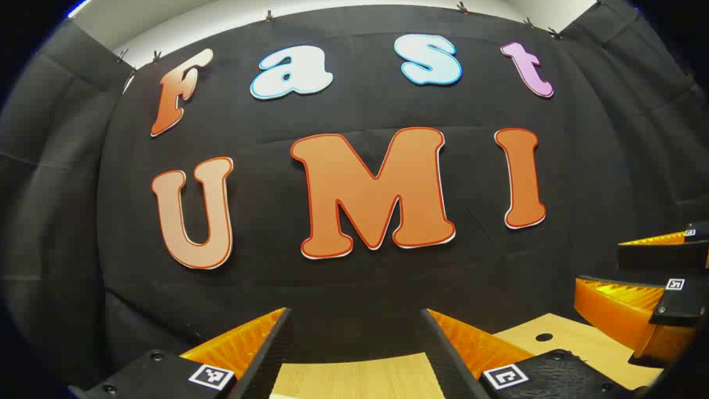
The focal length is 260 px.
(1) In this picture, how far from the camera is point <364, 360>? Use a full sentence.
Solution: The depth at point <364, 360> is 22.4 in.
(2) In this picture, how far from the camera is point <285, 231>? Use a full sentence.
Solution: The depth at point <285, 231> is 23.1 in.
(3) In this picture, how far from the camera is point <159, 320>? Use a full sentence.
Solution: The depth at point <159, 320> is 22.4 in.
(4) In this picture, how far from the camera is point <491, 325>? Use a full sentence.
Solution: The depth at point <491, 325> is 22.0 in.
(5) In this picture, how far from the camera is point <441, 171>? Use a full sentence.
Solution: The depth at point <441, 171> is 22.7 in.
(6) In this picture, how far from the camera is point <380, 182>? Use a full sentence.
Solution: The depth at point <380, 182> is 22.7 in.
